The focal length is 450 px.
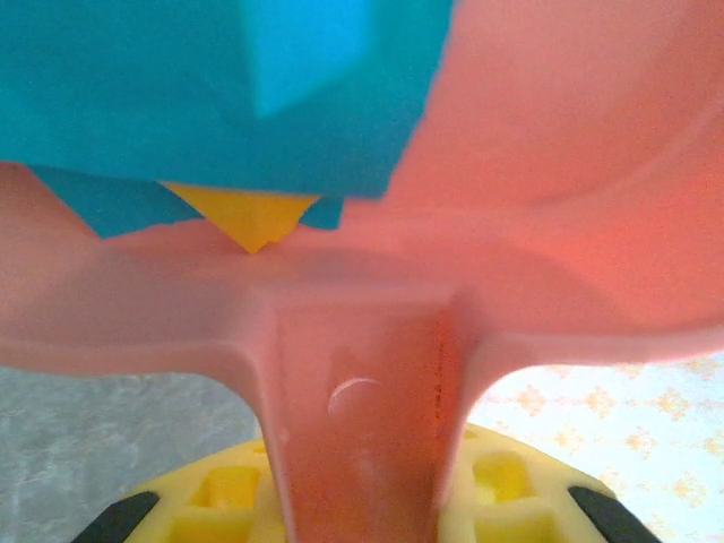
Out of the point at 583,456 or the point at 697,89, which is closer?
the point at 697,89

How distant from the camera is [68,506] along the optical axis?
0.421 metres

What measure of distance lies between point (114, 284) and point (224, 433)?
2.431ft

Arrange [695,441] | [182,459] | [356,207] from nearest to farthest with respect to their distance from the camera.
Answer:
1. [356,207]
2. [182,459]
3. [695,441]

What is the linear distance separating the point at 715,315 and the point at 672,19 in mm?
44

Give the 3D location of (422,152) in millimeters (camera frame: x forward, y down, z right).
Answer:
(73, -20, 11)

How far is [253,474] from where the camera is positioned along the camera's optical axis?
0.071m

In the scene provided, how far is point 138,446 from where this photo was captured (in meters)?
0.522

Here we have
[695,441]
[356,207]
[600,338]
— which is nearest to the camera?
[600,338]

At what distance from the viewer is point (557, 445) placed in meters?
0.775

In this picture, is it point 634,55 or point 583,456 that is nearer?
point 634,55

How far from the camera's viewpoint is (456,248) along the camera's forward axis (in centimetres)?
6.9

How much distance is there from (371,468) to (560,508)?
2.6 centimetres

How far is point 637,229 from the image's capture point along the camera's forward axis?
69mm

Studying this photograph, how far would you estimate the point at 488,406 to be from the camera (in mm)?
848

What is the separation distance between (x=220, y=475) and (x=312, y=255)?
39mm

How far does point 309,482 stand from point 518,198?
0.186ft

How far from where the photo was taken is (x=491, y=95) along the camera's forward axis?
70 millimetres

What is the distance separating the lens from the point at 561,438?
777 mm

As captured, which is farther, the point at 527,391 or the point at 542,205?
the point at 527,391

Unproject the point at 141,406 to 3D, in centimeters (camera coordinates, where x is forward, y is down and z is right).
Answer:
(52.7, 16.0, -25.6)

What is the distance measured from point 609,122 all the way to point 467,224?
0.092 feet

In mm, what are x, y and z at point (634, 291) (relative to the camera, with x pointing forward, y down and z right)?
(61, 3, 38)
